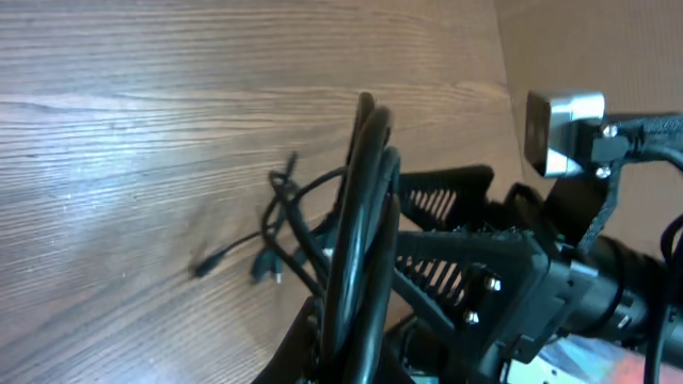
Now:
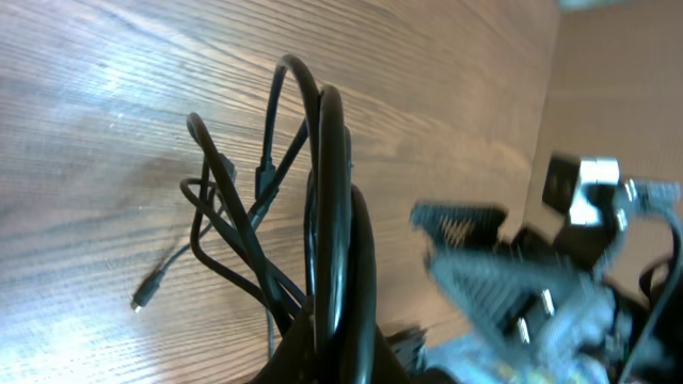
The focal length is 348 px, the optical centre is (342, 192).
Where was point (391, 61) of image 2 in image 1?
[322, 44]
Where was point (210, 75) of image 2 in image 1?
[144, 125]
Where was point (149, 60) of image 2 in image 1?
[77, 133]
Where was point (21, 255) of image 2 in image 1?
[24, 359]
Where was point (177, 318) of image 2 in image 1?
[202, 362]
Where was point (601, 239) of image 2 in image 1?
moved
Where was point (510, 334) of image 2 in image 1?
moved
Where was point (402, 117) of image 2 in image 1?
[355, 94]
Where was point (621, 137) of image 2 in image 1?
[584, 30]
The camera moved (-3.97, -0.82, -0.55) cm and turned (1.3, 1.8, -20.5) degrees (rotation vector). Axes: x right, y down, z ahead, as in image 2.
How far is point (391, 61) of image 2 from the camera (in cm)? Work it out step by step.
In image 1: (322, 44)
Lens distortion: small
Corrected for the turn = (322, 44) rotated by (-1.3, -1.8, 20.5) degrees = (363, 54)
Shift in x = 363 - 391 = -28 px
Pixels from centre = 363 - 342 = 21 px
Depth = (focal length * move right - pixels from centre * move ahead) / shift = (348 * (-3.97) - 21 * (-0.55)) / (-28) = (-1381.56 - (-11.55)) / (-28) = -1370.01 / (-28) = 48.9 cm
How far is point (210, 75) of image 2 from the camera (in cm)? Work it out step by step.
In image 1: (144, 125)
Lens distortion: small
Corrected for the turn = (144, 125) rotated by (-1.3, -1.8, 20.5) degrees = (166, 64)
Shift in x = 166 - 210 = -44 px
Pixels from centre = 166 - 342 = -176 px
Depth = (focal length * move right - pixels from centre * move ahead) / shift = (348 * (-3.97) - (-176) * (-0.55)) / (-44) = (-1381.56 - 96.8) / (-44) = -1478.36 / (-44) = 33.6 cm
